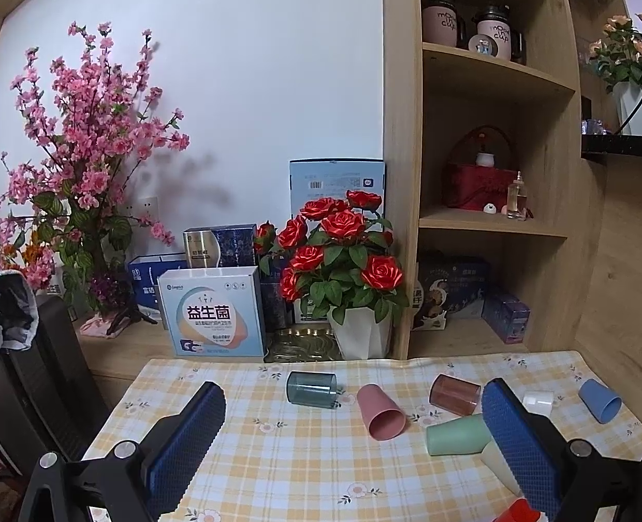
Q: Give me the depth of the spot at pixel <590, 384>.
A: Approx. 489 millimetres
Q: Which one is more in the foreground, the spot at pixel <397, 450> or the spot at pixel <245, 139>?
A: The spot at pixel <397, 450>
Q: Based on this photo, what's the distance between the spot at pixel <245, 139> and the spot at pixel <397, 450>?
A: Approx. 935 millimetres
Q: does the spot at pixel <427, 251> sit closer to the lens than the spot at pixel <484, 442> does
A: No
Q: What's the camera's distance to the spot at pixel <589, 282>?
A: Approx. 643 millimetres
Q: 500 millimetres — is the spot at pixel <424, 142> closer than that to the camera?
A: No
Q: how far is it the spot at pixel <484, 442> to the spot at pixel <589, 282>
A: Approx. 576 millimetres
